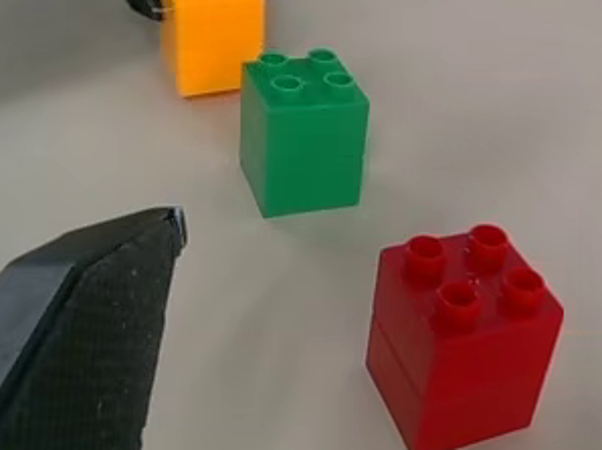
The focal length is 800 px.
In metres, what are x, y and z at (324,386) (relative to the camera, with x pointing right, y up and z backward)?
(0.006, -0.039, -0.198)

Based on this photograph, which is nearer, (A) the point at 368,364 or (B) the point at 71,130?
(A) the point at 368,364

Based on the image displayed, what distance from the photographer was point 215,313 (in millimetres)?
217

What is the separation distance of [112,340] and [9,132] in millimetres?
215

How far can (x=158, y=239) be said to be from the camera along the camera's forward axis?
0.10 metres

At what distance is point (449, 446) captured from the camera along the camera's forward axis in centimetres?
18.2

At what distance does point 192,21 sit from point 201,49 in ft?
0.04

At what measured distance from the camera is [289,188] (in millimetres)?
246

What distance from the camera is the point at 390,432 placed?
0.19 metres

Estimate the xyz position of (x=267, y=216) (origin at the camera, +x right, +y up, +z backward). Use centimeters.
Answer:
(-1.0, 0.3, -25.0)

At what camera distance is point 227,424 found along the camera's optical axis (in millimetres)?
188

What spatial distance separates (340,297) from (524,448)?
66 mm

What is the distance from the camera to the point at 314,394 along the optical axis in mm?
196

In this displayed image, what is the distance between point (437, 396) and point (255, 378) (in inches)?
1.90

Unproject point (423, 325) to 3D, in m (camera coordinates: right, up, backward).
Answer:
(0.026, -0.021, -0.167)

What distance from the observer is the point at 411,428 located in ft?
0.59

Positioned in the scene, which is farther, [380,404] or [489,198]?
[489,198]

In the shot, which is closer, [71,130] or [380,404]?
[380,404]

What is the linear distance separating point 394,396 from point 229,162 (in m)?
0.12

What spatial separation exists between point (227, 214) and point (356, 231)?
0.04m

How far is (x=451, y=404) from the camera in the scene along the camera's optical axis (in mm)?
175
